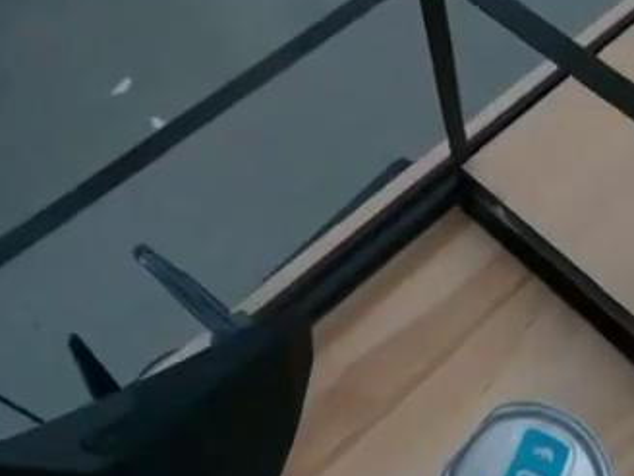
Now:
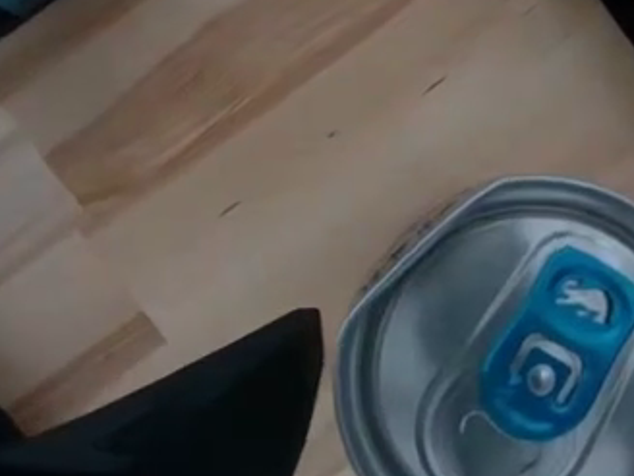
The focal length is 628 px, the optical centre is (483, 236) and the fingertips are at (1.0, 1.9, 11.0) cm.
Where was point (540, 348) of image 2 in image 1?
[525, 475]
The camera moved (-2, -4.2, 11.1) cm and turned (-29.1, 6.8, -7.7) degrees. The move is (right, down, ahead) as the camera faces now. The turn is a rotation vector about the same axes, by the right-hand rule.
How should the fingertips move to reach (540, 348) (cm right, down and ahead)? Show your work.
In image 1: (525, 475)
Lens distortion: small
Corrected for the turn = (525, 475) rotated by (29.1, -6.8, 7.7) degrees = (439, 144)
Shift in y = 144 - 348 = -204 px
Pixels from centre = 144 - 236 = -92 px
Depth = (focal length * move down - pixels from centre * move ahead) / shift = (628 * (-4.2) - (-92) * 11.1) / (-204) = (-2637.6 - (-1021.2)) / (-204) = -1616.4 / (-204) = 7.9 cm
Right of the camera = (x - centre x) * depth / focal length = (540 - 483) * 7.9 / 628 = 0.7 cm
Down from the camera = (y - centre y) * depth / focal length = (348 - 236) * 7.9 / 628 = 1.4 cm
Offset = (right, down, depth) - fingertips = (0.7, 1.4, 7.9) - (1.0, 1.9, 11.0) = (-0.3, -0.5, -3.1) cm
Between the fingers? maybe
